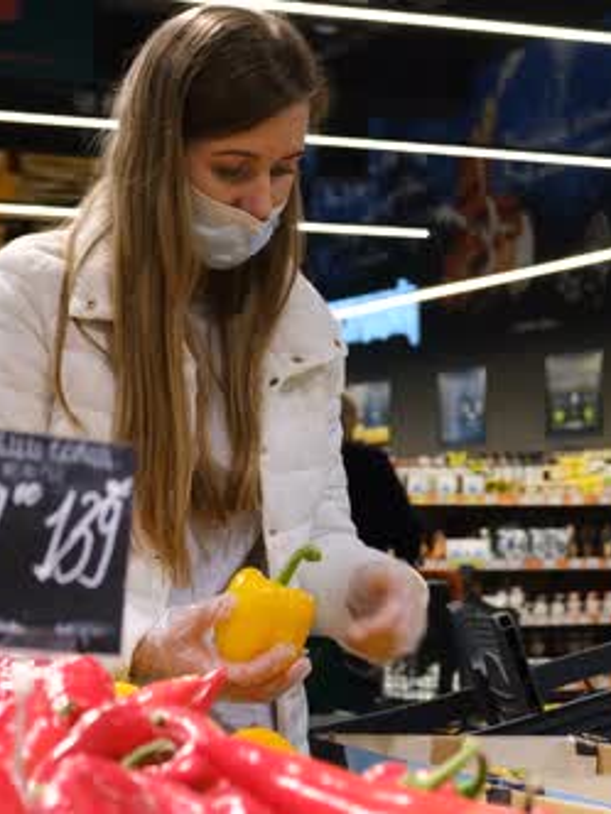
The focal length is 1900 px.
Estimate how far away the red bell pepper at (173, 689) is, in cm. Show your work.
Endpoints: (132, 698), (226, 678)
Physical size ≈ 6.6 cm
Size in the image = sqrt((226 - 132)^2 + (698 - 678)^2) = 96 px
Depth = focal length * physical size / size in the image = 1900 * 6.6 / 96 = 130.6 cm
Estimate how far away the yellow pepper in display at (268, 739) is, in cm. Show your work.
Endpoints: (235, 730), (297, 751)
Physical size ≈ 5.1 cm
Size in the image = sqrt((297 - 235)^2 + (751 - 730)^2) = 65 px
Depth = focal length * physical size / size in the image = 1900 * 5.1 / 65 = 149.1 cm
